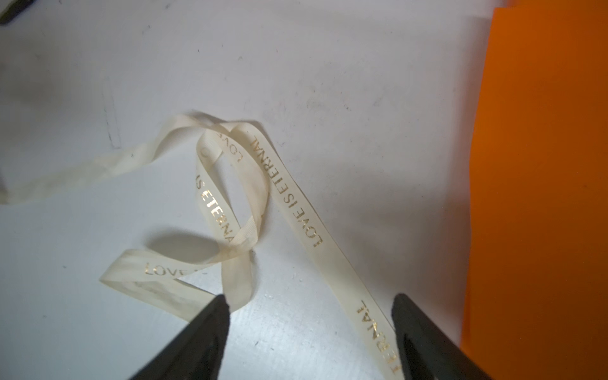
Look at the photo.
<question>Which way is the cream lettered ribbon from the fingertips, left or right, and how far (mm)?</question>
<answer>152 mm left, more or less.</answer>
<question>How far does the TCP still need to travel forward to reach the level of the cream lettered ribbon (mm)?</question>
<answer>It's 81 mm.</answer>
